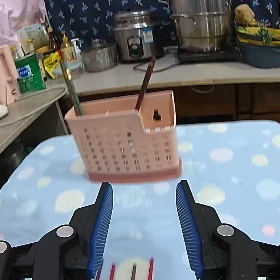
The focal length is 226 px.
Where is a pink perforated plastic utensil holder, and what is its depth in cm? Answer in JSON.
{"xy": [128, 143], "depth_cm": 38.1}
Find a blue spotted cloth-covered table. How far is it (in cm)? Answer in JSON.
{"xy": [251, 201], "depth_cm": 32.3}
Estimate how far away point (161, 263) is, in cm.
26.7
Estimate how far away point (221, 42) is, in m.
0.904
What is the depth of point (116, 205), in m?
0.378
